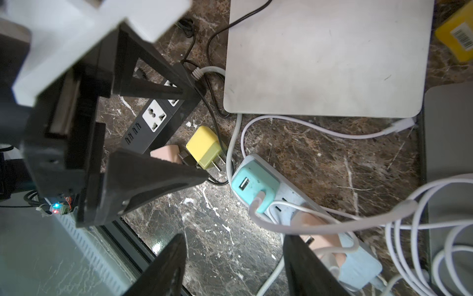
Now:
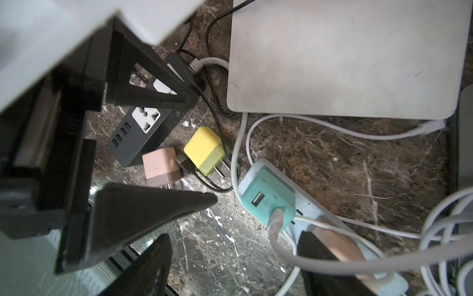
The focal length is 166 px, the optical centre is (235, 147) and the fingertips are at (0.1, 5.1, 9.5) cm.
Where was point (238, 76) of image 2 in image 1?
[233, 82]
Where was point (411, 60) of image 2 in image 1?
[381, 66]
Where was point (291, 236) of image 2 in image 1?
[277, 221]
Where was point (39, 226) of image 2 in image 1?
[64, 186]
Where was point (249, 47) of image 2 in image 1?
[243, 57]
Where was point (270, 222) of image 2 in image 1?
[252, 201]
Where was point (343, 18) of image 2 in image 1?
[323, 30]
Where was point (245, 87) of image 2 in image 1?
[239, 91]
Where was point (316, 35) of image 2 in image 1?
[300, 45]
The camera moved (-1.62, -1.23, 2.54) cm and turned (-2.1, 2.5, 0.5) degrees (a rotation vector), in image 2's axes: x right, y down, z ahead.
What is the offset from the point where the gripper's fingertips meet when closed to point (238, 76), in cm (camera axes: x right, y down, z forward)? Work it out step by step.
In image 1: (233, 82)
Lens distortion: small
Without the rotation = (233, 82) rotated by (2.1, -2.5, -0.5) degrees = (225, 75)
Shift in x = 225 - 238 = -13 px
Pixels from centre = 225 - 235 = -10 px
Depth = (focal length * move right - pixels from centre * move ahead) / shift = (166 * (-1.62) - (-10) * 2.54) / (-13) = (-268.92 - (-25.4)) / (-13) = -243.52 / (-13) = 18.7 cm
Right of the camera: about 0.3 cm
Down from the camera: about -7.5 cm
Offset = (right, down, depth) - fingertips = (0.3, -7.5, 18.7) - (0.1, 5.1, 9.5) = (0.2, -12.6, 9.2) cm
Is that point where the fingertips would close? no
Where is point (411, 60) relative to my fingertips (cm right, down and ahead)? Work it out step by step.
In image 1: (381, 66)
Lens distortion: small
Without the rotation = (381, 66) rotated by (2.1, -2.5, -0.5) degrees = (370, 60)
Shift in x = 370 - 411 = -41 px
Pixels from centre = 370 - 235 = 135 px
Depth = (focal length * move right - pixels from centre * move ahead) / shift = (166 * (-1.62) - 135 * 2.54) / (-41) = (-268.92 - 342.9) / (-41) = -611.82 / (-41) = 14.9 cm
Right of the camera: about 15.9 cm
Down from the camera: about -7.3 cm
Offset = (right, down, depth) - fingertips = (15.9, -7.3, 14.9) - (0.1, 5.1, 9.5) = (15.8, -12.4, 5.4) cm
Is that point where the fingertips would close? no
